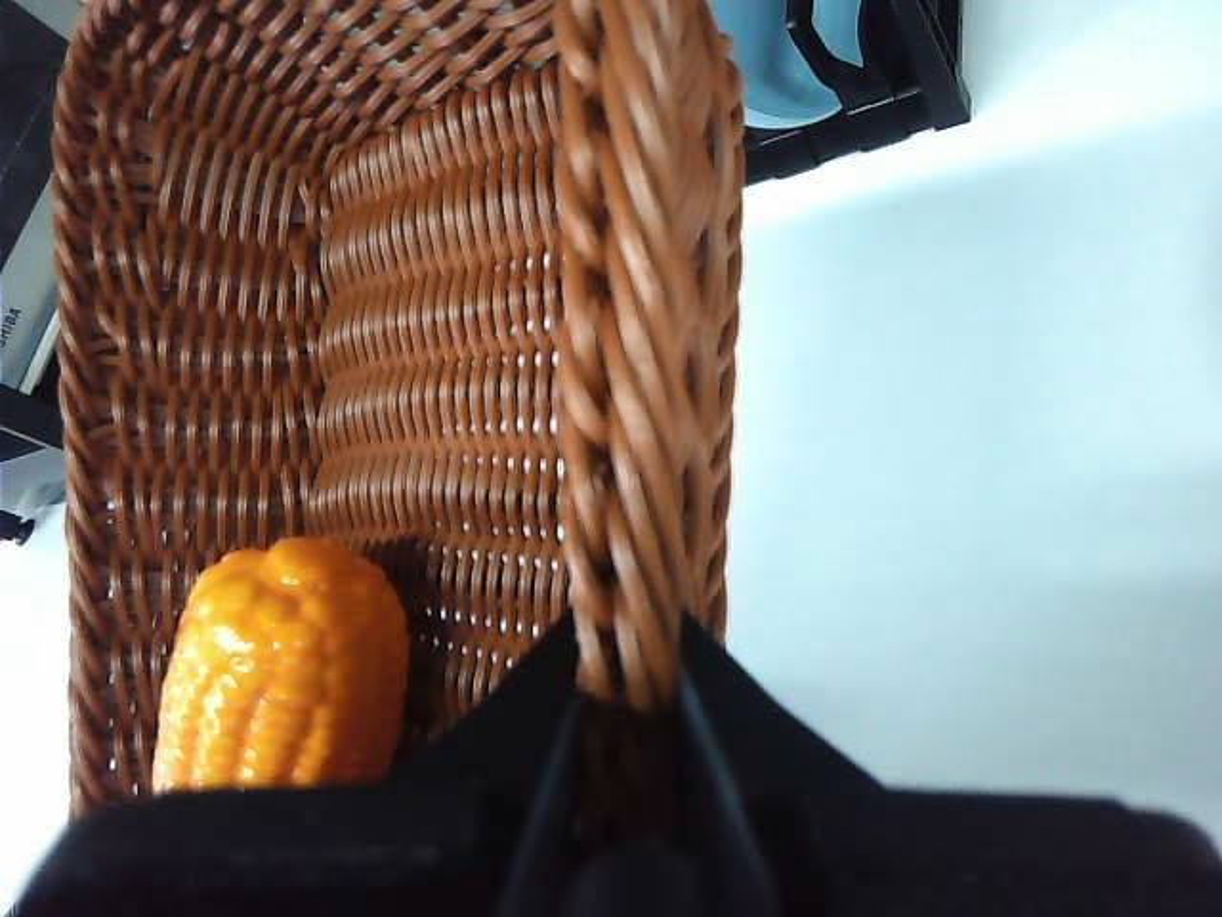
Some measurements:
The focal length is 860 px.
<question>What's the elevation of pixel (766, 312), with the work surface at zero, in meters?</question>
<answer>0.000 m</answer>
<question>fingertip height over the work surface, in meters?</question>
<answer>0.222 m</answer>
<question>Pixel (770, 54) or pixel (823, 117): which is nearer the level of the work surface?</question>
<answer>Pixel (823, 117)</answer>
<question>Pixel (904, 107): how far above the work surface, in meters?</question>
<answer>0.020 m</answer>
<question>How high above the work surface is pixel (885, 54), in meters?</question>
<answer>0.031 m</answer>
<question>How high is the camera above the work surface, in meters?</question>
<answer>0.322 m</answer>
